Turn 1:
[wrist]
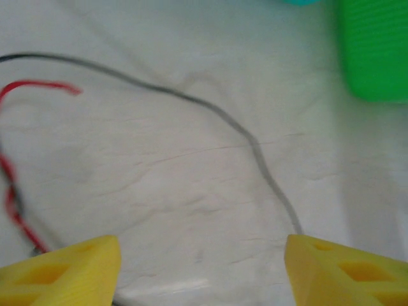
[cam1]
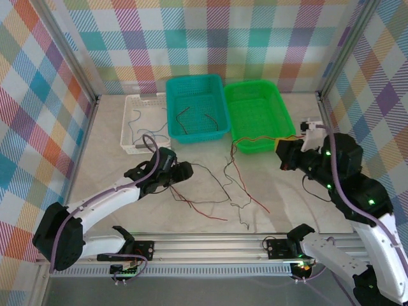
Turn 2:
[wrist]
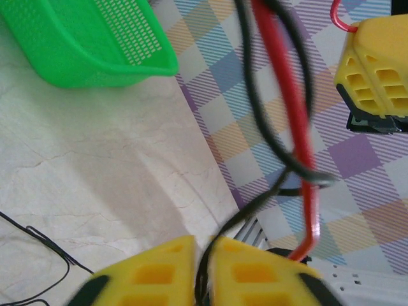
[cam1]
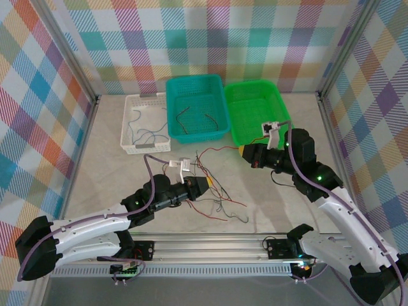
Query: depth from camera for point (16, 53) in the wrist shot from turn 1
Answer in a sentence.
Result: The camera is separated from point (16, 53) in the wrist shot from turn 1 by 5.8 inches.
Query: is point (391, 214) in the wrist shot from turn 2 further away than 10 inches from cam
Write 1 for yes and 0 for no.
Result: 1
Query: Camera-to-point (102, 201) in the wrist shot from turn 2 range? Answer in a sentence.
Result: Point (102, 201) in the wrist shot from turn 2 is at a depth of 12.5 inches.
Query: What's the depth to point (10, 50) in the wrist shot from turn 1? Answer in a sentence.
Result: Point (10, 50) in the wrist shot from turn 1 has a depth from the camera of 5.7 inches.
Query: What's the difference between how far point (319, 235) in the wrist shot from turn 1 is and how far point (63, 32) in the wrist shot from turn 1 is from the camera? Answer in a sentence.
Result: From the camera, point (319, 235) in the wrist shot from turn 1 is more distant than point (63, 32) in the wrist shot from turn 1 by 4.2 inches.
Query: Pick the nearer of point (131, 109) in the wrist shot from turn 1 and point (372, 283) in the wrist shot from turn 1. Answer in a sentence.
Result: Of point (131, 109) in the wrist shot from turn 1 and point (372, 283) in the wrist shot from turn 1, nearest the camera position is point (372, 283) in the wrist shot from turn 1.
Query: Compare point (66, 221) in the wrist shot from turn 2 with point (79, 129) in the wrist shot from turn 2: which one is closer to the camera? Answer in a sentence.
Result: For point (66, 221) in the wrist shot from turn 2 versus point (79, 129) in the wrist shot from turn 2, closer to the camera is point (66, 221) in the wrist shot from turn 2.
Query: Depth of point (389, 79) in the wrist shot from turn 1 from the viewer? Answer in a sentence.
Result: The camera is separated from point (389, 79) in the wrist shot from turn 1 by 9.8 inches.
